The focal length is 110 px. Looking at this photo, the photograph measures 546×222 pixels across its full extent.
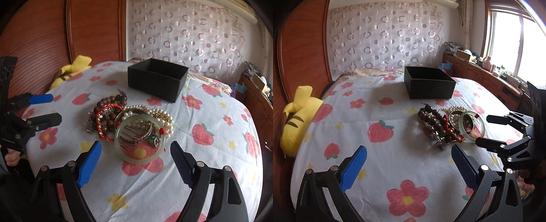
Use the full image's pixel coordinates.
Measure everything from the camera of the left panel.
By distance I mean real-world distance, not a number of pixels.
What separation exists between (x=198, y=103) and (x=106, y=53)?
1.148 metres

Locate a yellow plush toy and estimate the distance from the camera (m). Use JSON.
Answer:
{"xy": [73, 69], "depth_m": 0.586}

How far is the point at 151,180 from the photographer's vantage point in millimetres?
113

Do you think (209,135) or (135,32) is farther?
(135,32)

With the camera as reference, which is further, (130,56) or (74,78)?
(130,56)

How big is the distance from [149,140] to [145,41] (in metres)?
2.239

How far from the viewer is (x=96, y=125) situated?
0.149 metres

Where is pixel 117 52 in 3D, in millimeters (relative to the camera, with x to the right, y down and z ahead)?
(-241, -795, 1165)

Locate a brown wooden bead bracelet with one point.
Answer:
(109,100)

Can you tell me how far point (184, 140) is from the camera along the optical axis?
0.508ft

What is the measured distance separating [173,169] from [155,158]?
1.19 inches

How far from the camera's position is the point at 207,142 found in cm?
14.8

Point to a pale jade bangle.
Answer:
(138, 162)

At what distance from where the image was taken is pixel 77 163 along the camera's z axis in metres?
0.070

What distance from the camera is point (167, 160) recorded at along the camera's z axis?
13.2 centimetres

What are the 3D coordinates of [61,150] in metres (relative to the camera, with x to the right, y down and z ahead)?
(-0.124, 0.058, 0.135)

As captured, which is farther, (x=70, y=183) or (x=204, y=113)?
(x=204, y=113)

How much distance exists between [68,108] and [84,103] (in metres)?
0.043

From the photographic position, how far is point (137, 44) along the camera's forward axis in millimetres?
1891

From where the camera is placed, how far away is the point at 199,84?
303 millimetres
